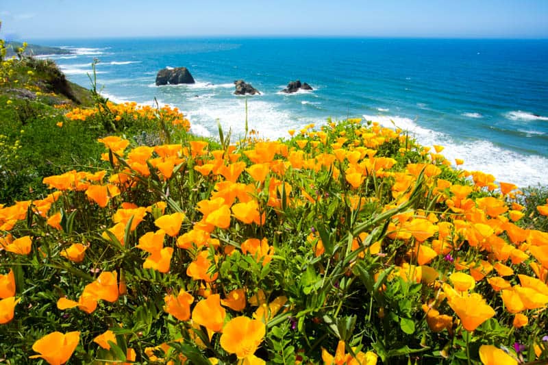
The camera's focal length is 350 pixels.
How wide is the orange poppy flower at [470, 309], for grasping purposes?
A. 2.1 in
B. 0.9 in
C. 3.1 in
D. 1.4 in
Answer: A
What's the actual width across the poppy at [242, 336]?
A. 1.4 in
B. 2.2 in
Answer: B
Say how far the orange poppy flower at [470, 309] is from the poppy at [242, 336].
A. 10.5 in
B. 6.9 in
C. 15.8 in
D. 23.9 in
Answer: A
